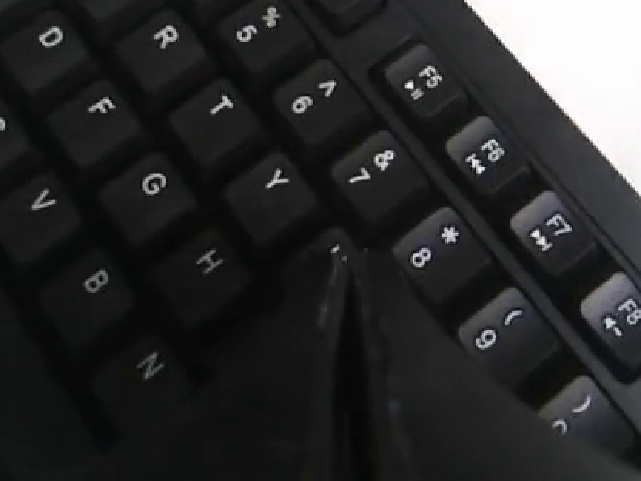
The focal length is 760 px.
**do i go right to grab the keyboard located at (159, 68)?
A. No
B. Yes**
A

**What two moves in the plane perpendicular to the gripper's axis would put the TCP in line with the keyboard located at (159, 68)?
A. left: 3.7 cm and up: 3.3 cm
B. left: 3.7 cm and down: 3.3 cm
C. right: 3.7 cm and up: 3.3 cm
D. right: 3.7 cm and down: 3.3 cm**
A

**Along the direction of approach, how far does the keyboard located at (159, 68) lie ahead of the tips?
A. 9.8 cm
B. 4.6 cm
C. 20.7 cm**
B

